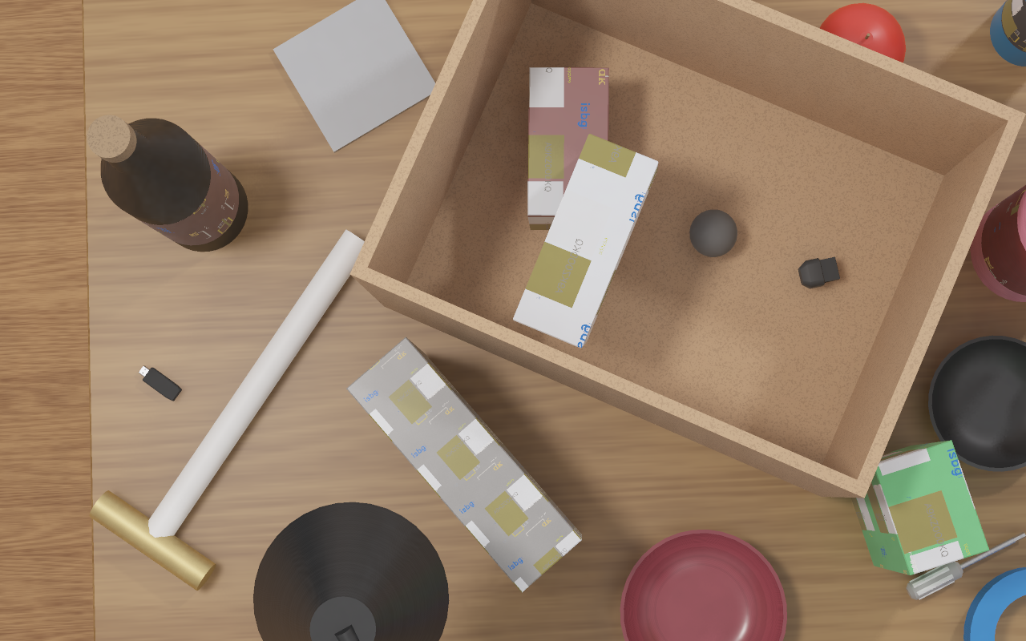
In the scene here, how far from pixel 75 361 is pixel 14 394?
0.291ft

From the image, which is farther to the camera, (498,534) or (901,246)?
(901,246)

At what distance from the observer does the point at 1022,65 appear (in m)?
1.453

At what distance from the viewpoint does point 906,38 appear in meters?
1.463

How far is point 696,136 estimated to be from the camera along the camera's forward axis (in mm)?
1458

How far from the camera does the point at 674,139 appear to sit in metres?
1.459

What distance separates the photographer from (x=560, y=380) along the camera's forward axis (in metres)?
1.411

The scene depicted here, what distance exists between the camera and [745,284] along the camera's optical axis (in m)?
1.444

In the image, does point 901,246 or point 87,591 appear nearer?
point 901,246

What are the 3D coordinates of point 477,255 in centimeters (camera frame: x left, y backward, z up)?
(3.0, -145.6, 5.5)

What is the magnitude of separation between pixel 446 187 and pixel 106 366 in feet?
1.076

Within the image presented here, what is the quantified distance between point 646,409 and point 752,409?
17.9cm

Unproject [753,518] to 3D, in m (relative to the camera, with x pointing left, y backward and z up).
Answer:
(-0.201, -1.428, -0.165)

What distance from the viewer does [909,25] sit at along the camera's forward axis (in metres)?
1.464

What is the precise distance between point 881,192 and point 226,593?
64.7 cm

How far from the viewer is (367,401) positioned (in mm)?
1292

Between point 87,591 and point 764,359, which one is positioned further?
point 87,591
